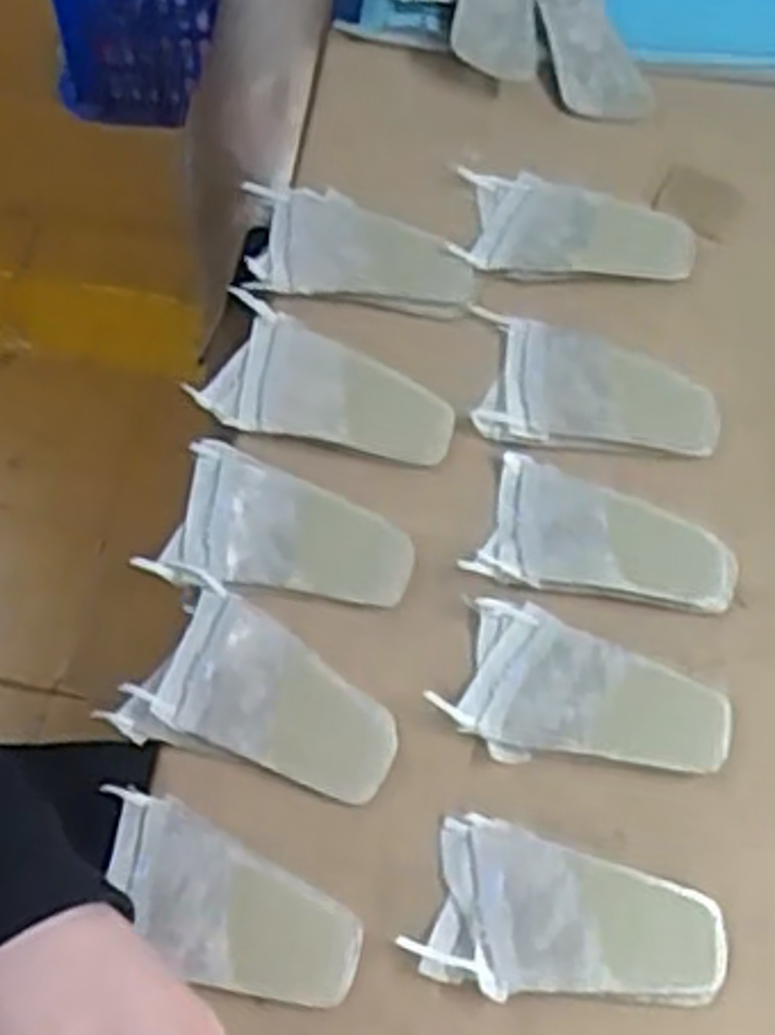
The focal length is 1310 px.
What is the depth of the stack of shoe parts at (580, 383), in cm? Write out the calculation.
Edge pixels: (473, 410), (720, 432)
Actual size ≈ 10.7 cm
Size in the image = √((720 − 473)² + (432 − 410)²) = 248 px
Distance from the camera = focal length × actual size ÷ size in the image = 1310 × 10.7 ÷ 248 = 56.5 cm
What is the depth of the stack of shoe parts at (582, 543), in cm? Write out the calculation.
Edge pixels: (494, 509), (732, 602)
Actual size ≈ 10.3 cm
Size in the image = √((732 − 494)² + (602 − 509)²) = 256 px
Distance from the camera = focal length × actual size ÷ size in the image = 1310 × 10.3 ÷ 256 = 52.7 cm
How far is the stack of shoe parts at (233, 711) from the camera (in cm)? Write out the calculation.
Edge pixels: (165, 659), (375, 797)
Actual size ≈ 9.6 cm
Size in the image = √((375 − 165)² + (797 − 659)²) = 251 px
Distance from the camera = focal length × actual size ÷ size in the image = 1310 × 9.6 ÷ 251 = 50.1 cm
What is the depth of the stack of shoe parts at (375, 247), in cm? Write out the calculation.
Edge pixels: (248, 263), (477, 284)
Actual size ≈ 10.6 cm
Size in the image = √((477 − 248)² + (284 − 263)²) = 230 px
Distance from the camera = focal length × actual size ÷ size in the image = 1310 × 10.6 ÷ 230 = 60.4 cm
